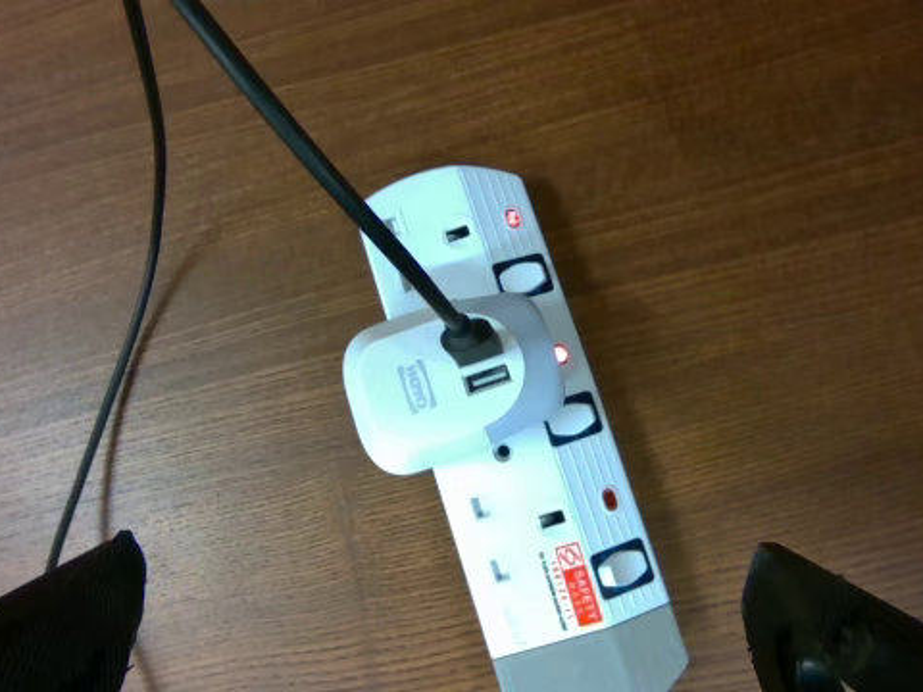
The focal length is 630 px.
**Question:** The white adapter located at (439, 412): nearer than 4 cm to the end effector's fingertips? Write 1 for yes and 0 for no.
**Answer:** 0

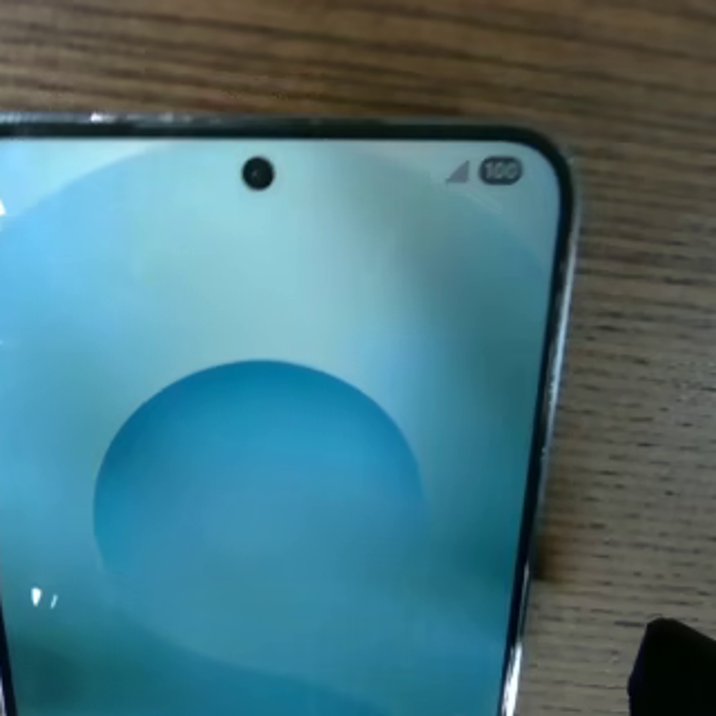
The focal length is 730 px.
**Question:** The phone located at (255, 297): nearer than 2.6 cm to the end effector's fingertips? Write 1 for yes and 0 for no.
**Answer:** 0

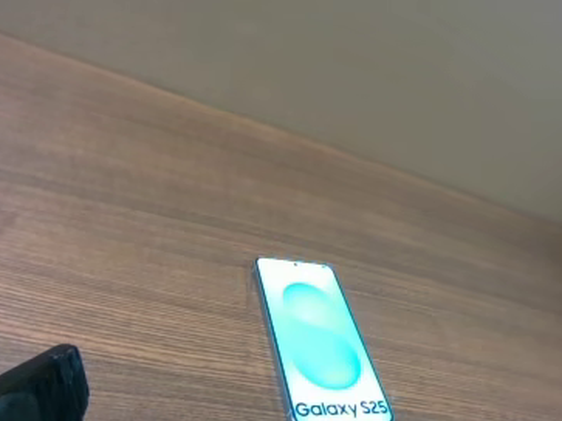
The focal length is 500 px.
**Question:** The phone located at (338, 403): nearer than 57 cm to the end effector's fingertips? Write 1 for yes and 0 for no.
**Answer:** 1

